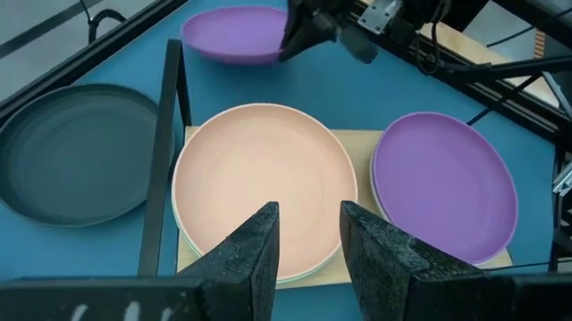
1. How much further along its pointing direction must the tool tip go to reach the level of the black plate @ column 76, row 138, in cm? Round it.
approximately 26 centimetres
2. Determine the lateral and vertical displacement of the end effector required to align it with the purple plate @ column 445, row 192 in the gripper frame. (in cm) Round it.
right 20 centimetres, down 11 centimetres
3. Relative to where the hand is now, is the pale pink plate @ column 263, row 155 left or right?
left
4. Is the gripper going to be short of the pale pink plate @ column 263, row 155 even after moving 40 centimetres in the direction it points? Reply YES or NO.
NO
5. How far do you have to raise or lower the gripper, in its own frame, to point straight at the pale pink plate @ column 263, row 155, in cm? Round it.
down 6 centimetres
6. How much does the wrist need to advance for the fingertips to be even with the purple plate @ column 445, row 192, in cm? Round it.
approximately 25 centimetres
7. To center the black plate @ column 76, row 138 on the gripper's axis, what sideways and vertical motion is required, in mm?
left 282 millimetres, down 40 millimetres
